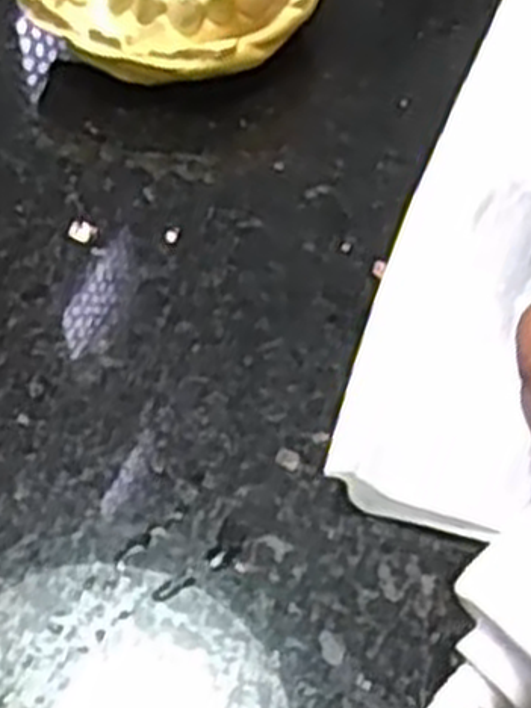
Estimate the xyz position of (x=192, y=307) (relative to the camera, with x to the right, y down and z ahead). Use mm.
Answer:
(-14, -9, 225)

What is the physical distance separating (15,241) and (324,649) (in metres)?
0.106

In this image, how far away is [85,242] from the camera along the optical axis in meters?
0.235

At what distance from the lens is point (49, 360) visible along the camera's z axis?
21.6cm

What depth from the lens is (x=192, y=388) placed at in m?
0.213

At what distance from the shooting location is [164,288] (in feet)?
0.748

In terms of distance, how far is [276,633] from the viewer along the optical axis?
0.601 ft

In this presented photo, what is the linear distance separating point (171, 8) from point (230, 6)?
12mm

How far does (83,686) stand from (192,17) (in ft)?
0.463

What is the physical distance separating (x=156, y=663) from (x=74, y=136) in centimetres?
12.4

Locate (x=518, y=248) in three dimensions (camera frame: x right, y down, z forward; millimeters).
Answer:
(48, -20, 231)

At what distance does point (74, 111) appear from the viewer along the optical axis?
0.260 m

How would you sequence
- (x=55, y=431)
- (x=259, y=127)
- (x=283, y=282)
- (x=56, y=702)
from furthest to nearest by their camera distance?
1. (x=259, y=127)
2. (x=283, y=282)
3. (x=55, y=431)
4. (x=56, y=702)

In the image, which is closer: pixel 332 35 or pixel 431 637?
pixel 431 637

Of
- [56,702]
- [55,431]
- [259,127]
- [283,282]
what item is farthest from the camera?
[259,127]

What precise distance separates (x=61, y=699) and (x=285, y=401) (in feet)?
0.220

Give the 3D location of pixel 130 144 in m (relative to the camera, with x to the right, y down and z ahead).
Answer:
(-0.029, -0.045, 0.255)

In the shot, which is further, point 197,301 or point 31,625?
point 197,301

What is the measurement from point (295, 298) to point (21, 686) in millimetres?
91

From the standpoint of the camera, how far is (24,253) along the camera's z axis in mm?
233

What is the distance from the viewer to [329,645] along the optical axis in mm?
182

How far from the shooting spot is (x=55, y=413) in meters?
0.209

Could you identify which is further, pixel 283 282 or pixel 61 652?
pixel 283 282
